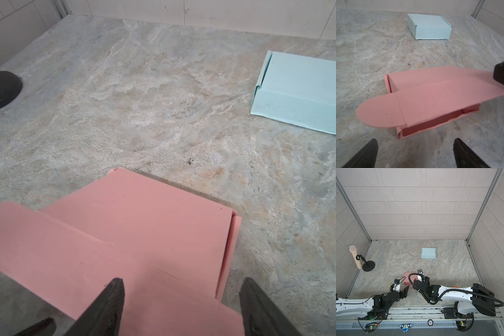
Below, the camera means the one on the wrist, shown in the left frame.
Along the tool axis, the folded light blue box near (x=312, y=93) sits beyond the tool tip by 9in.
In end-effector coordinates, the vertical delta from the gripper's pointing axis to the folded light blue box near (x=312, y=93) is 3in up.
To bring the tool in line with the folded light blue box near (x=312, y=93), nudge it right.
